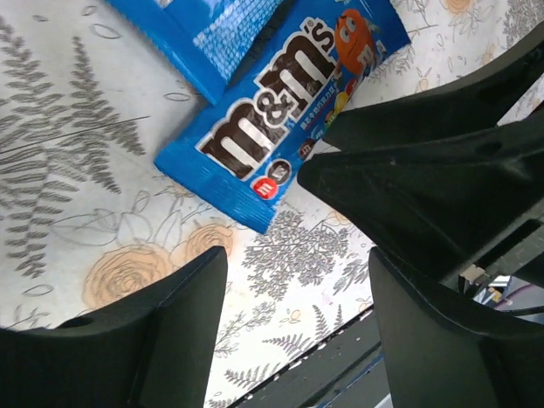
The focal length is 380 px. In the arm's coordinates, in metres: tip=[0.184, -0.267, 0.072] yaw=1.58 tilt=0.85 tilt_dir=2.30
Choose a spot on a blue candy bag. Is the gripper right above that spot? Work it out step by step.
Blue candy bag: pixel (234, 158)
Going straight down, the gripper lands at: (238, 215)
Gap right in the image ≈ -0.001 m
Gap up in the image ≈ 0.029 m
Image right, in the arm's axes = (cos(yaw), sin(yaw)) = (cos(1.58), sin(1.58)) = (-0.009, 1.000)
Image up, in the arm's axes = (-sin(yaw), cos(yaw)) = (-1.000, -0.009)
Move = gap right × image right + gap up × image up = -0.001 × (-0.009, 1.000) + 0.029 × (-1.000, -0.009) = (-0.029, -0.001) m
Target = tip + move = (0.184, -0.267) + (-0.029, -0.001) = (0.155, -0.268) m
Distance to move = √((-0.029)² + (-0.001)²) = 0.029 m
Lined up (within 0.02 m)? 0.029 ≥ 0.02, so no
